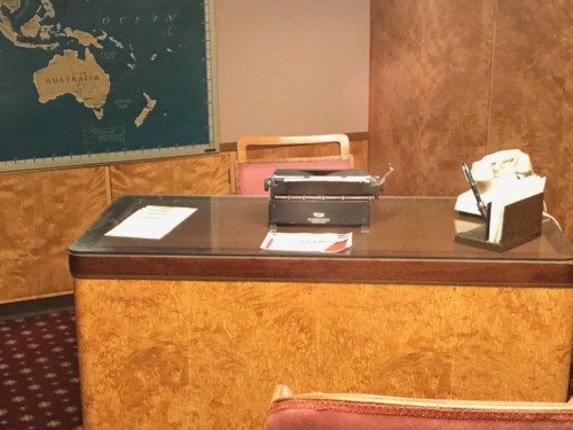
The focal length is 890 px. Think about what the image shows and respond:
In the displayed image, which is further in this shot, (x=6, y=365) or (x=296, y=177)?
(x=6, y=365)

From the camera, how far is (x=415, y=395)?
8.44 ft

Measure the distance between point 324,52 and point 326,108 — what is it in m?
0.32

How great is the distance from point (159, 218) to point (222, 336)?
0.54 meters

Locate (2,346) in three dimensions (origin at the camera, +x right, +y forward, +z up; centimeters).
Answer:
(-138, 427, -64)

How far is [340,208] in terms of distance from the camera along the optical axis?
2772 millimetres

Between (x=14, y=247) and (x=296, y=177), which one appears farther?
(x=14, y=247)

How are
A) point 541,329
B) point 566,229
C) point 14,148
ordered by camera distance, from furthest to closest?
point 14,148, point 566,229, point 541,329

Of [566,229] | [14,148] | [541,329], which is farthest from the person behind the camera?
[14,148]

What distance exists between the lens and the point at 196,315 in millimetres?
2574

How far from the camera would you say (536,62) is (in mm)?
3918

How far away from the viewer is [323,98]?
535cm

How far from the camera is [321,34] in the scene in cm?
527

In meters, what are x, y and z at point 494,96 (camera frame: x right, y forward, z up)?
(0.96, 4.23, 0.54)

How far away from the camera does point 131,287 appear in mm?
2561

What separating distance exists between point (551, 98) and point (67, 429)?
2.41 meters

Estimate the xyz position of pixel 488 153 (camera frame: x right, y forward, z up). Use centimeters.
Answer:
(95, 427, 29)

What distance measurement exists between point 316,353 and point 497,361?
0.51 meters

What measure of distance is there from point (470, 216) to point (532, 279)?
20.6 inches

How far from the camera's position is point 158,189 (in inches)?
194

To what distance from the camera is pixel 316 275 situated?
8.23ft

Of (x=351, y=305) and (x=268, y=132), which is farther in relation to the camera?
(x=268, y=132)

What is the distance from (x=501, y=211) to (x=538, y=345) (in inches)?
15.2
